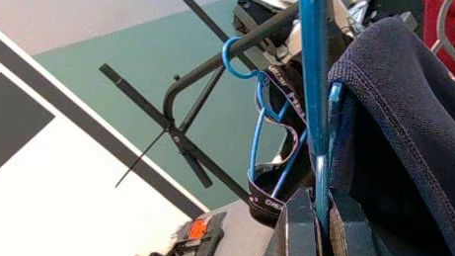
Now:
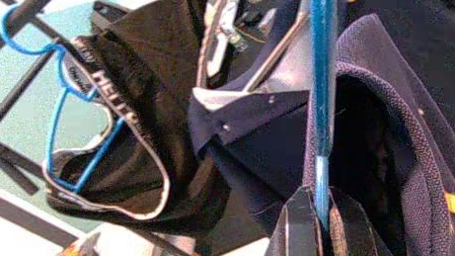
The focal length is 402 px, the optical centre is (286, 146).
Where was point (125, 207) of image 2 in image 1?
hidden
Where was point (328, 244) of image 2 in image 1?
on the gripper
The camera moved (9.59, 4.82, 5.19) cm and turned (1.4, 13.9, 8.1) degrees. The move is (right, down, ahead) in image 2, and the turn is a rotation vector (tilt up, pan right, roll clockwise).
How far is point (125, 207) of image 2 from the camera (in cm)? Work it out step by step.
Same point in image 1: hidden, so can't triangulate
Depth by eye ≈ 55.7 cm
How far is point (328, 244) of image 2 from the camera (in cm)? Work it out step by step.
Same point in image 1: it moves with the camera, so can't triangulate
Depth by eye ≈ 8.5 cm
